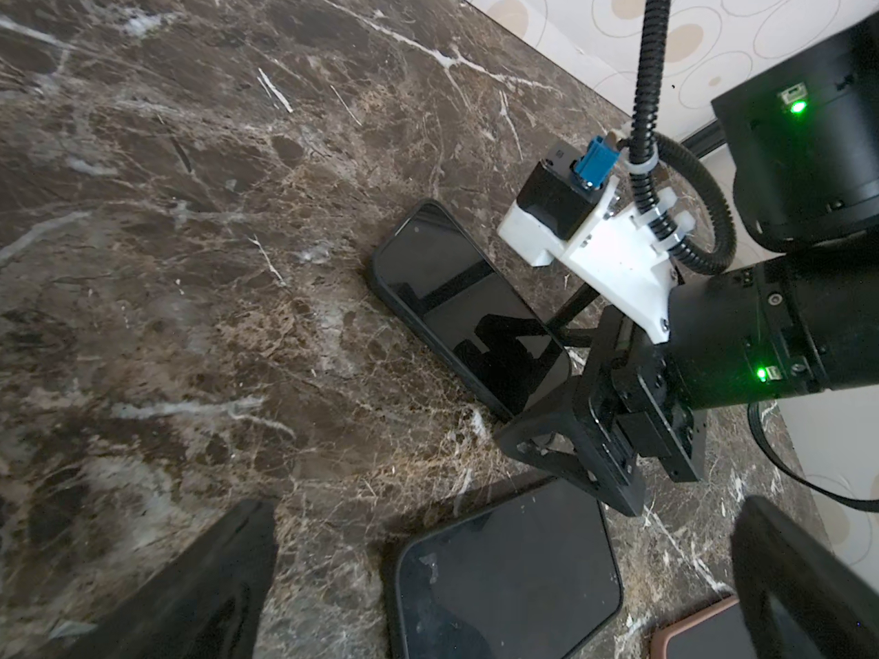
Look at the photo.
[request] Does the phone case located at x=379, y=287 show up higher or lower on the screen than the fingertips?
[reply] higher
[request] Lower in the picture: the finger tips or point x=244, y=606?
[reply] point x=244, y=606
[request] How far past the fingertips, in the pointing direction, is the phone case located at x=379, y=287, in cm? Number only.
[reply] 14.9
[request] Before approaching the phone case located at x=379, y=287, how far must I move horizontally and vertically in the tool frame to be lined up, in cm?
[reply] 6.0 to the left; 3.1 down
